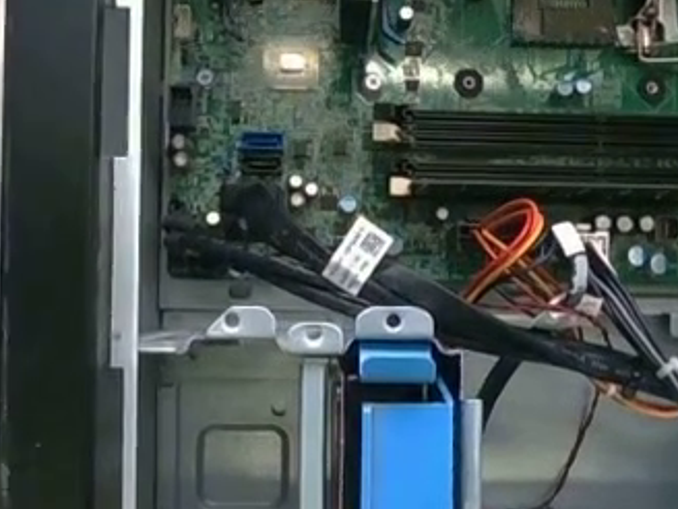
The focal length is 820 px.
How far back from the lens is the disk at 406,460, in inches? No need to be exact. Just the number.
7
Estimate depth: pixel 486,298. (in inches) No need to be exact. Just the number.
11
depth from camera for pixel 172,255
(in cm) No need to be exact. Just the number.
32
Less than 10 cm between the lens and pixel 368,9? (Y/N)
N
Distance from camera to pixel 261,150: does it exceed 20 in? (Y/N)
N
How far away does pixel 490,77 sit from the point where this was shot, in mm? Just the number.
332
